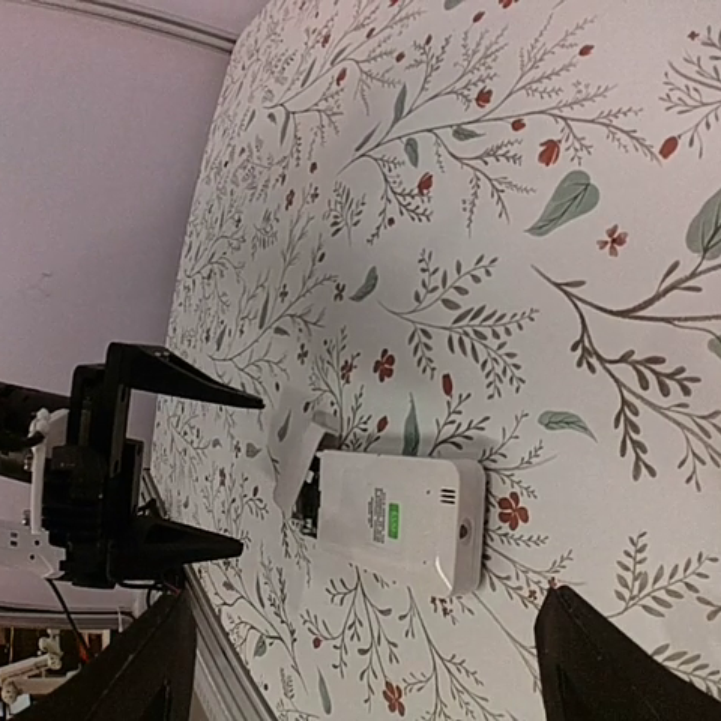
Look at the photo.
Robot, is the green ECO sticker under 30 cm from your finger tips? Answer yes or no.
yes
